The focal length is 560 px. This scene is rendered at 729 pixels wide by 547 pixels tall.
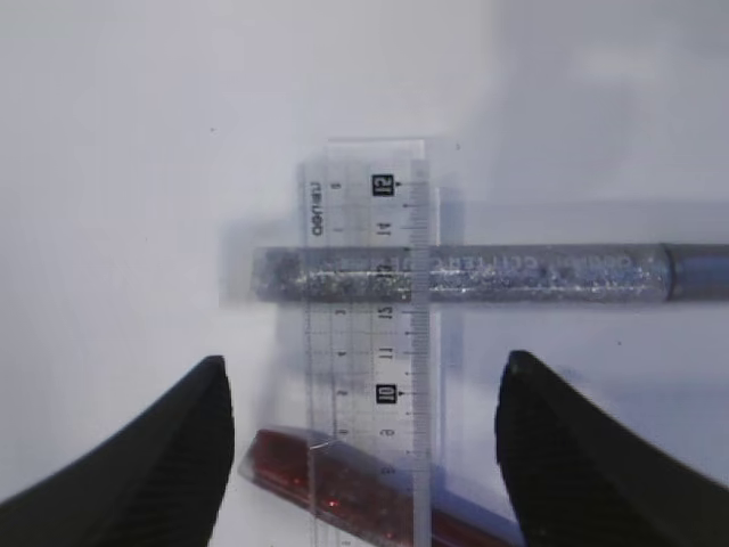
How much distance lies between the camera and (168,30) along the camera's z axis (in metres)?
0.142

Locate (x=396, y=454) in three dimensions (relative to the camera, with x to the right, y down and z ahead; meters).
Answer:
(0.008, 0.054, 0.150)

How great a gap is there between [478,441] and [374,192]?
74 mm

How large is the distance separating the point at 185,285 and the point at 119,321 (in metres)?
0.022

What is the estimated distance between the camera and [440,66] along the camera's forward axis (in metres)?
0.136

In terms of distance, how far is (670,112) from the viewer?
0.132m

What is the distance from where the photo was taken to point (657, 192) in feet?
0.442

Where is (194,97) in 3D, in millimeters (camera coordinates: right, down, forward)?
(-44, -39, 143)

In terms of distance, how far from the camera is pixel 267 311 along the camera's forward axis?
0.150 metres

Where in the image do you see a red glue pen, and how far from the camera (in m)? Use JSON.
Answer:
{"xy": [354, 496], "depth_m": 0.145}

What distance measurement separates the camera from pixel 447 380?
5.83 inches

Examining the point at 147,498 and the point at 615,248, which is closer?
the point at 147,498

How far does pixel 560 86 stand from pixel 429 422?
3.60 inches

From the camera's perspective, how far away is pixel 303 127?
0.464 feet

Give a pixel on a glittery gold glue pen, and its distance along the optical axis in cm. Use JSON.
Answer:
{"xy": [456, 275], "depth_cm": 13.2}

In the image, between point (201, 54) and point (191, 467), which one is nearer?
point (191, 467)

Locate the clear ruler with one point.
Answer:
(365,331)

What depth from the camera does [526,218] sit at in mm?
139

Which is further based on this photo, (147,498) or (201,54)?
(201,54)

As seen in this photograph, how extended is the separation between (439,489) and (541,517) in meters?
0.061
